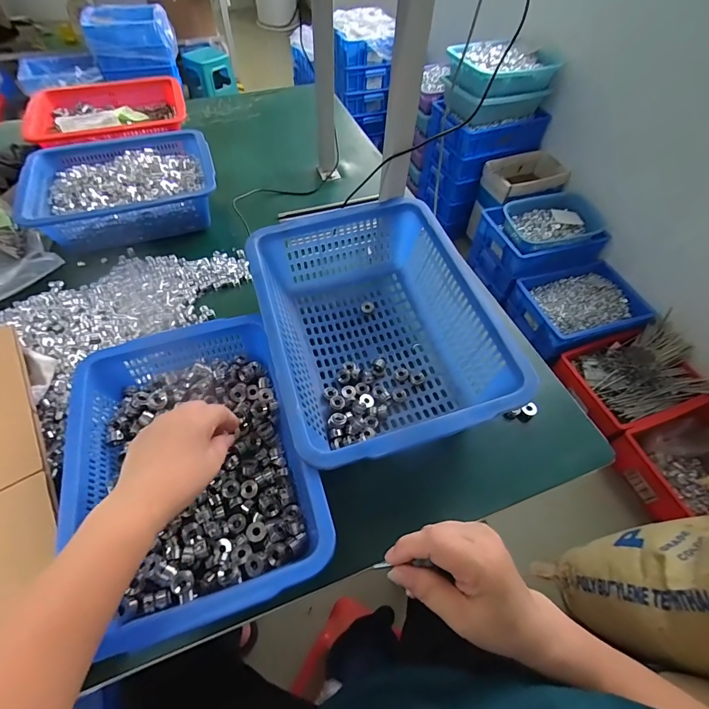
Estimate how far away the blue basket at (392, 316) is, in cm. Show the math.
Edge pixels: (290, 430), (530, 362)
Physical span ≈ 33.7 cm
Span in pixels = √((530 − 290)² + (430 − 362)²) = 249 px
Focal length ≈ 380 px
Distance = focal length × physical span ÷ span in pixels = 380 × 33.7 ÷ 249 = 51.4 cm
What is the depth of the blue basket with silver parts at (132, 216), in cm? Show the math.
Edge pixels: (13, 210), (216, 182)
Physical span ≈ 39.1 cm
Span in pixels = √((216 − 13)² + (210 − 182)²) = 205 px
Distance = focal length × physical span ÷ span in pixels = 380 × 39.1 ÷ 205 = 72.5 cm
